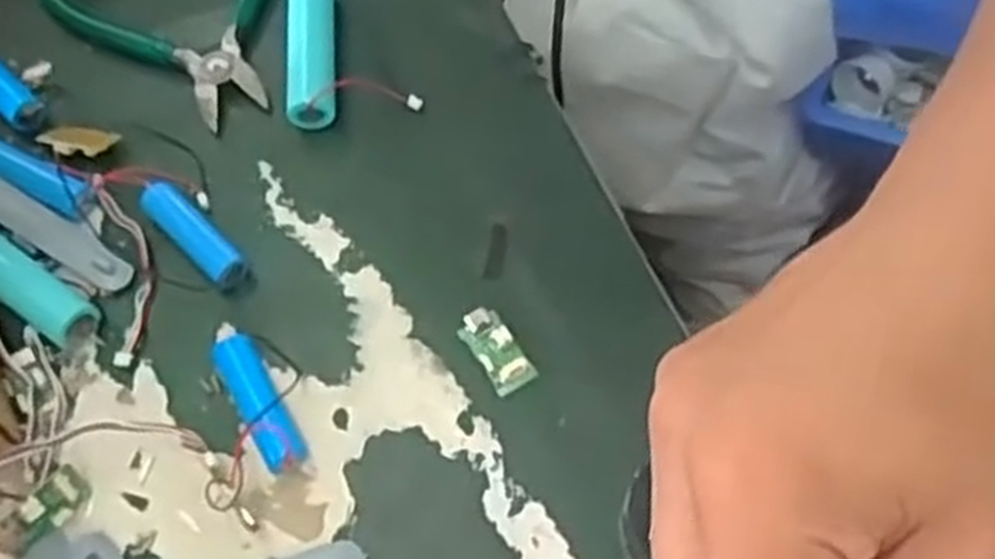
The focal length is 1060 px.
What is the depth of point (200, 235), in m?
0.387
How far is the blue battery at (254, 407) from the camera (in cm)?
36.2
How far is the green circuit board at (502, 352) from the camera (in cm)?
36.8
